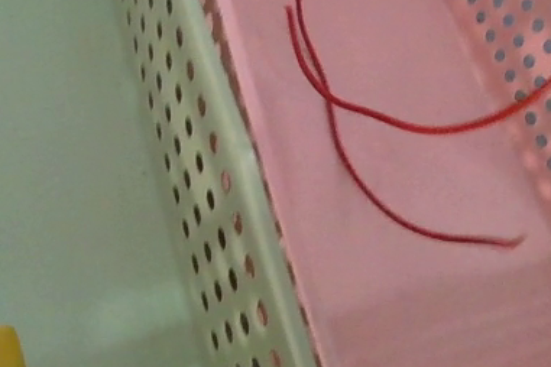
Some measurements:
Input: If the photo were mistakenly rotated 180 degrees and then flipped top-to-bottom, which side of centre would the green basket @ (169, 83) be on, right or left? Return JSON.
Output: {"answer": "right"}
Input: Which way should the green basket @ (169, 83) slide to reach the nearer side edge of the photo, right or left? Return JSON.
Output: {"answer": "left"}
